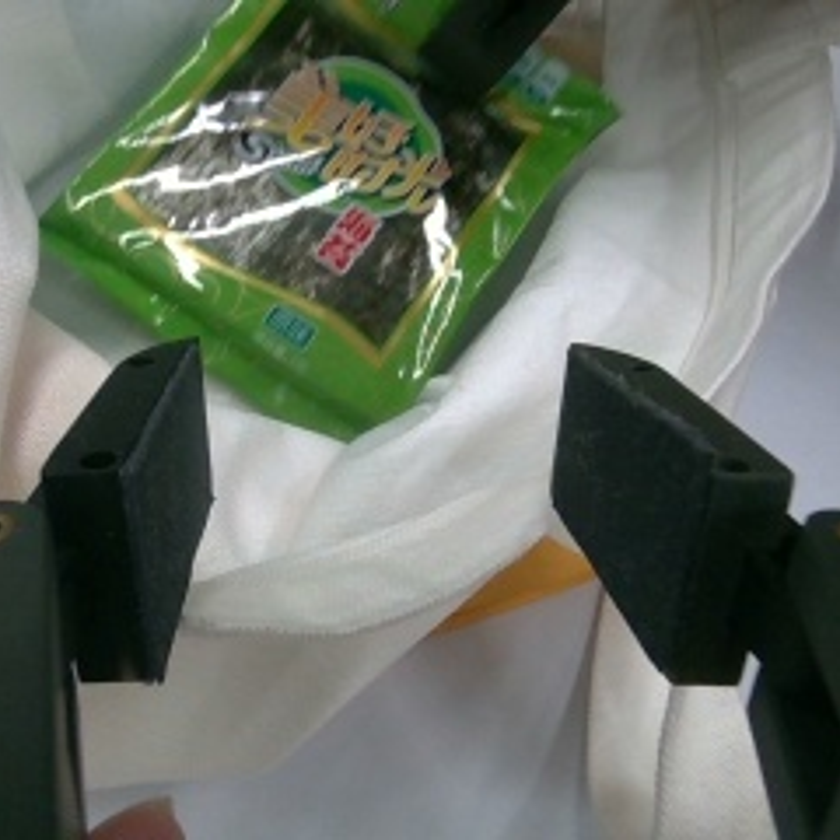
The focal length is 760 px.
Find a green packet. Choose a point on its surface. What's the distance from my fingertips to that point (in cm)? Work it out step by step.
Where the fingertips would meet: pixel (366, 387), depth ≈ 10.8 cm
Green packet: pixel (292, 218), depth ≈ 20.7 cm
Ahead = object depth - fingertip depth = 20.7 - 10.8 = 9.9 cm
Right of the fingertips ≈ -1.6 cm
Down from the fingertips ≈ -5.0 cm
Total distance = sqrt(ahead^2 + right^2 + down^2) = sqrt(9.9^2 + (-1.6)^2 + (-5.0)^2) = 11.2 cm
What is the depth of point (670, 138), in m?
0.23
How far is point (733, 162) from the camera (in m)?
0.21
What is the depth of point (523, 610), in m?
0.20
